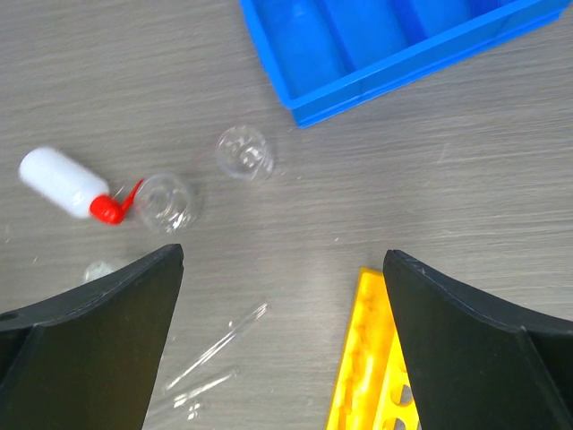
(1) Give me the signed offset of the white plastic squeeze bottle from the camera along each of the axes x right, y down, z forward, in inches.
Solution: -12.2, -2.2, 17.6
